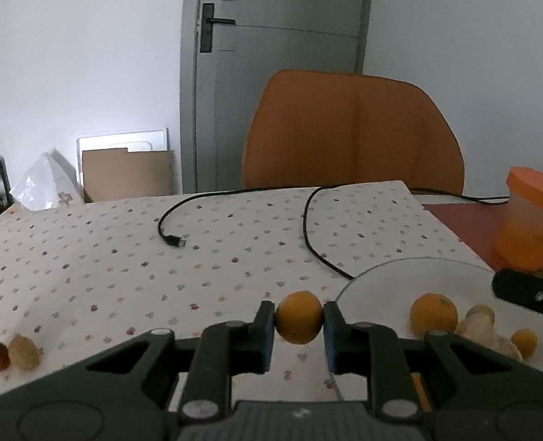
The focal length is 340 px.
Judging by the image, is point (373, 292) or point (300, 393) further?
point (373, 292)

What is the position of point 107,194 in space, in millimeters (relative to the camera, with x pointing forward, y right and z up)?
(1538, -808, 131)

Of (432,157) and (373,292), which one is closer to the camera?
(373,292)

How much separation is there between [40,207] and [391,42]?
5.734ft

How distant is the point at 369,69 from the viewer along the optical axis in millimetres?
1546

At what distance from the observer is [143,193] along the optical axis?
5.176 feet

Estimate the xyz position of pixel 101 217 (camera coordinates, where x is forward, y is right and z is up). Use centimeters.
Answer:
(39.9, -21.9, 0.5)

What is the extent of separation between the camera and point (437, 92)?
3.579 feet

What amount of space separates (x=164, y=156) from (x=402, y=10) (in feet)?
4.217

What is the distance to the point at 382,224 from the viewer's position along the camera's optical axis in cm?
41.4

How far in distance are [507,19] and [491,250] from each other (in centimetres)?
81.2

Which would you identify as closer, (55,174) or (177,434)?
(177,434)

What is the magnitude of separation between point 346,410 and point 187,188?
5.664 feet

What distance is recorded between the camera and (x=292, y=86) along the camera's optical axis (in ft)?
2.065

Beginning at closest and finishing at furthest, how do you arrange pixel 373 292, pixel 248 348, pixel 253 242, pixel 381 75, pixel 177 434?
pixel 177 434
pixel 248 348
pixel 373 292
pixel 253 242
pixel 381 75

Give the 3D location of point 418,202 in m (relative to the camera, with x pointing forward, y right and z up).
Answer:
(0.472, 0.217, 0.027)

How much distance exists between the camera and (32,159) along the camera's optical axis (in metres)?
1.440

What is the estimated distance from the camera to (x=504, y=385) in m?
0.055

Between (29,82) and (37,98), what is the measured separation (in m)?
0.096

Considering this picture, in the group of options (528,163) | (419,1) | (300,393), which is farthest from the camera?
(419,1)

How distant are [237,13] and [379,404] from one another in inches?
64.67

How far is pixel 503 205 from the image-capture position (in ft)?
1.681

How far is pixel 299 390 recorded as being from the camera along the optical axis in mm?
208
